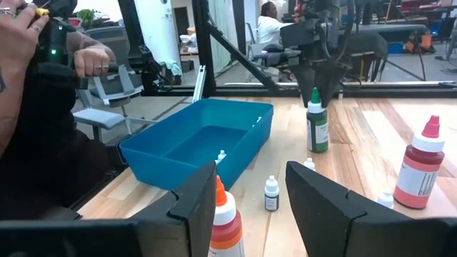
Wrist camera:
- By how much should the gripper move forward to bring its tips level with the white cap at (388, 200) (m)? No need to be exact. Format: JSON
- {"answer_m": 0.12}
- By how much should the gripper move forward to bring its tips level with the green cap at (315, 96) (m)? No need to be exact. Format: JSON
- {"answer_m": 0.28}
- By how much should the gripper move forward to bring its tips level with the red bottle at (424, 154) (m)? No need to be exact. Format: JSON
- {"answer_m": 0.14}
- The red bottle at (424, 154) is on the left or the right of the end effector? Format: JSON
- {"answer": "right"}
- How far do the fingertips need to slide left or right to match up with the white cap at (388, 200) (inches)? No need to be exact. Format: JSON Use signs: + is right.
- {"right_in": 7}
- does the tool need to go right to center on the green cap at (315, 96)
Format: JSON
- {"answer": true}
